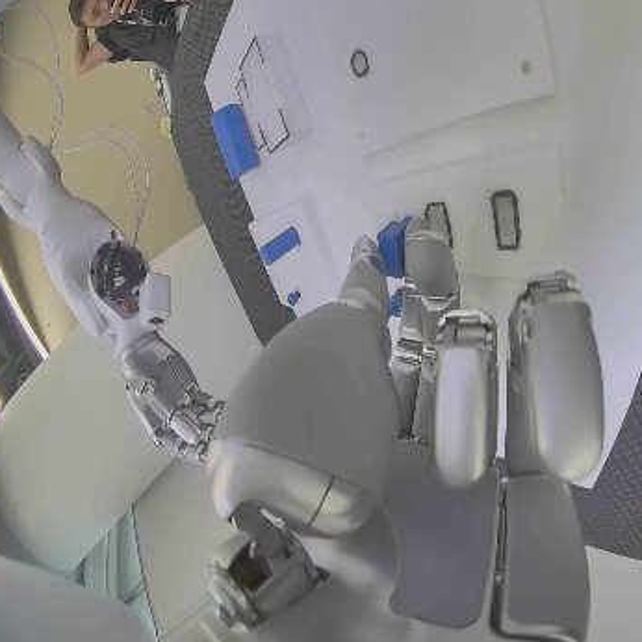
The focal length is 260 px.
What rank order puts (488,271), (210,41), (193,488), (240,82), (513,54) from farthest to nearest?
1. (193,488)
2. (210,41)
3. (240,82)
4. (488,271)
5. (513,54)

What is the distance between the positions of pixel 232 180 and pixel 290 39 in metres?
0.226

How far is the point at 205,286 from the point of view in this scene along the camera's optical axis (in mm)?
1527

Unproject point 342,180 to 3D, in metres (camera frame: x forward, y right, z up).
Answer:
(0.165, 0.013, 0.079)

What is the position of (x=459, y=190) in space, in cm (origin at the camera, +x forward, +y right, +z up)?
(10.0, 6.5, 5.0)

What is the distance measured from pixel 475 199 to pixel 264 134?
0.551 ft

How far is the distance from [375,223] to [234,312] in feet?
5.413

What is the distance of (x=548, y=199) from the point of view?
0.069m

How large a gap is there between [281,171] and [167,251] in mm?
1454

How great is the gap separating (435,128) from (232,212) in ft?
1.192

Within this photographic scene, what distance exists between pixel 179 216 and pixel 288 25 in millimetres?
1602

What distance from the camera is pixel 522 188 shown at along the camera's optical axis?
7.6 centimetres

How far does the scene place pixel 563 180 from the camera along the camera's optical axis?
6.2 centimetres

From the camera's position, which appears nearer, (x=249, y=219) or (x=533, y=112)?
(x=533, y=112)

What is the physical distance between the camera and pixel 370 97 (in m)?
0.110

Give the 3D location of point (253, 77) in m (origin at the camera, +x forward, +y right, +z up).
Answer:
(0.157, -0.060, 0.149)

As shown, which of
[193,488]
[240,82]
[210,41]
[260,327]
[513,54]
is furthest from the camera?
[193,488]

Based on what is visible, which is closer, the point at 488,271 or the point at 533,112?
the point at 533,112

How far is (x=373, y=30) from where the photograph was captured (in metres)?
0.087

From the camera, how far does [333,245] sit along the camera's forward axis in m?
0.215

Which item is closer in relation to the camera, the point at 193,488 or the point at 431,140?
the point at 431,140

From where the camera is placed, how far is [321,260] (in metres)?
0.225

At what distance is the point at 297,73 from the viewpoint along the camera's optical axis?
143 mm
